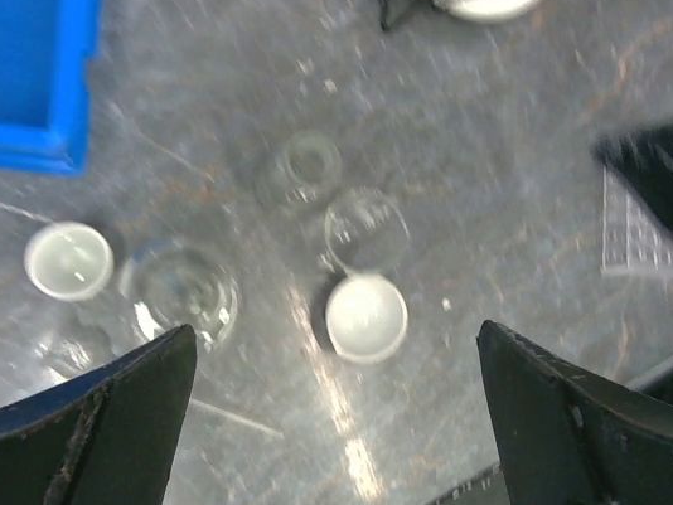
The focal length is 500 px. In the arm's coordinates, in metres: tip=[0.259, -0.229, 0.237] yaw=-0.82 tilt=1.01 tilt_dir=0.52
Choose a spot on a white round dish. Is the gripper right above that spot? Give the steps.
White round dish: at (367, 311)
Going straight down, the gripper lands at: (236, 326)
Error right in the image ≈ 0.098 m
Error up in the image ≈ 0.011 m
Image right, in the arm's axes = (cos(yaw), sin(yaw)) = (cos(-0.82), sin(-0.82)) = (0.682, -0.731)
Image up, in the arm's axes = (-sin(yaw), cos(yaw)) = (0.731, 0.682)
Move = error right * image right + error up * image up = 0.098 * (0.682, -0.731) + 0.011 * (0.731, 0.682) = (0.075, -0.064) m
Target = tip + move = (0.259, -0.229) + (0.075, -0.064) = (0.334, -0.293) m
Distance to move = sqrt(0.075^2 + (-0.064)^2) = 0.099 m
Lined up (within 0.02 m)? 0.099 >= 0.02, so no
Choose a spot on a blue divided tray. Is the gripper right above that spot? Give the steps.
Blue divided tray: at (14, 33)
Going straight down, the gripper lands at: (236, 326)
Error right in the image ≈ -0.147 m
Error up in the image ≈ 0.191 m
Image right, in the arm's axes = (cos(yaw), sin(yaw)) = (cos(-0.82), sin(-0.82)) = (0.682, -0.731)
Image up, in the arm's axes = (-sin(yaw), cos(yaw)) = (0.731, 0.682)
Move = error right * image right + error up * image up = -0.147 * (0.682, -0.731) + 0.191 * (0.731, 0.682) = (0.039, 0.238) m
Target = tip + move = (0.259, -0.229) + (0.039, 0.238) = (0.298, 0.009) m
Distance to move = sqrt(0.039^2 + 0.238^2) = 0.241 m
Lined up (within 0.02 m)? 0.241 >= 0.02, so no
